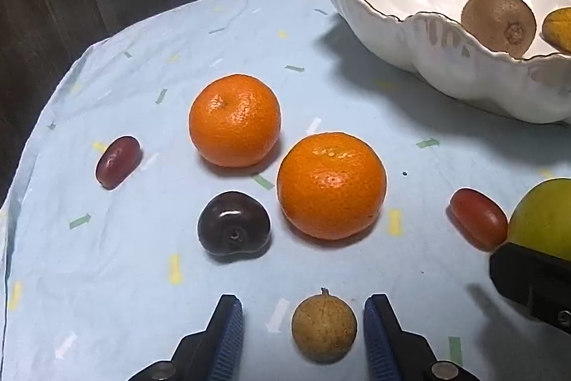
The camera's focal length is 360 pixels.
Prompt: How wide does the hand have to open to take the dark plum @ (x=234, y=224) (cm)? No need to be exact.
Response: 3 cm.

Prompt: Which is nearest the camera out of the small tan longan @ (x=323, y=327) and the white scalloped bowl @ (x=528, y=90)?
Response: The small tan longan.

